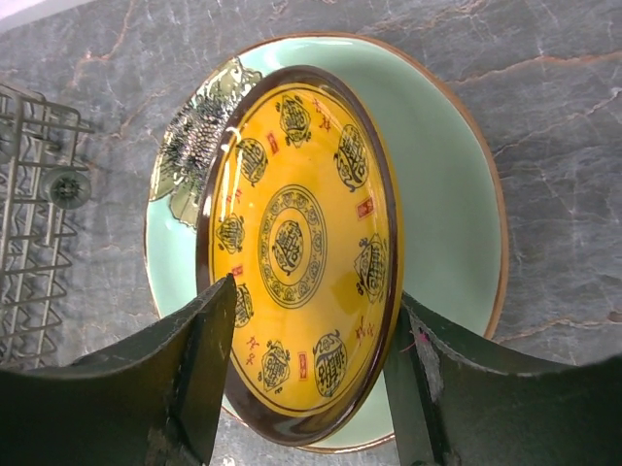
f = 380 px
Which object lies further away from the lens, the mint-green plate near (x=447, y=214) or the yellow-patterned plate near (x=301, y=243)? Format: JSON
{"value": "yellow-patterned plate"}
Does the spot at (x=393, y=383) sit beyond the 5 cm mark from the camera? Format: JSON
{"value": true}
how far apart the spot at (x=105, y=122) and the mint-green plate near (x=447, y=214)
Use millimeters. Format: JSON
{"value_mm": 285}
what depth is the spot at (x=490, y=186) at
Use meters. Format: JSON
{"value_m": 0.135}
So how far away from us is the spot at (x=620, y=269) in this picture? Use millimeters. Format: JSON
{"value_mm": 146}
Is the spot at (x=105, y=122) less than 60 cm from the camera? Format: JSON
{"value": true}
